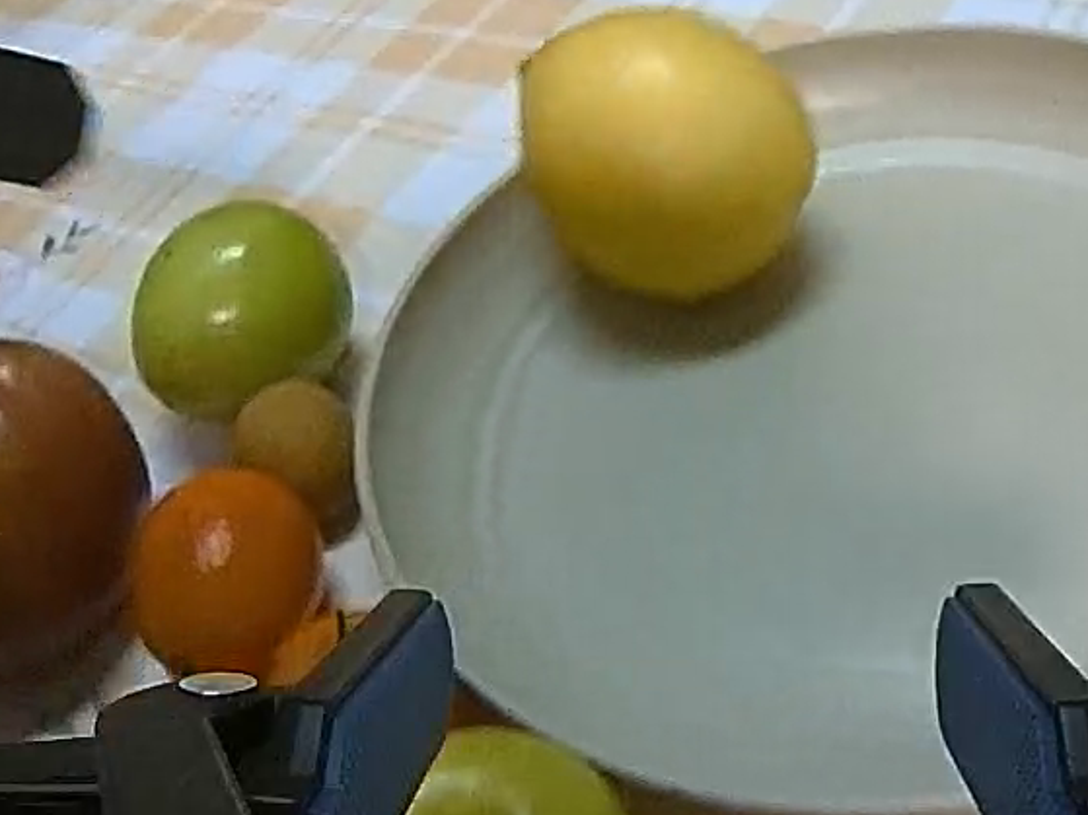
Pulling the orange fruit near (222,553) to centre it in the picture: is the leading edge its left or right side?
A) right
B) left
A

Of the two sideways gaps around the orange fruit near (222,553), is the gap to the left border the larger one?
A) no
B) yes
A

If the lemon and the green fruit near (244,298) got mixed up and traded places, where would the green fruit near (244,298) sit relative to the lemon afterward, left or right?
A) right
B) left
A

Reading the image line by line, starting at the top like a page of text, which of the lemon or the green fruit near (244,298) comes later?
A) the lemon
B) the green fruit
B

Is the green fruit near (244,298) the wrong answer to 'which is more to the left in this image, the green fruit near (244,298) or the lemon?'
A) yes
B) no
B

